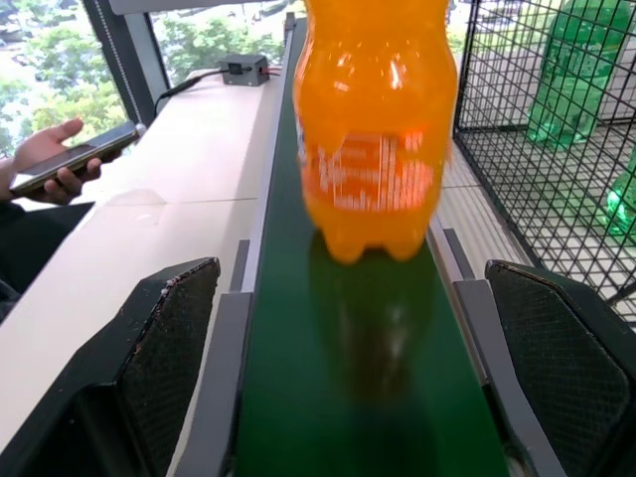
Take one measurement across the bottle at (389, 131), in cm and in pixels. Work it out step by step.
Real size: about 6.2 cm
Edges: (298, 131), (448, 131)
Size in pixels = 448 - 298 = 150 px
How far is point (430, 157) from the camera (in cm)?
15.5
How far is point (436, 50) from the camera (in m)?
0.140
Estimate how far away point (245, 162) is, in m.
0.405
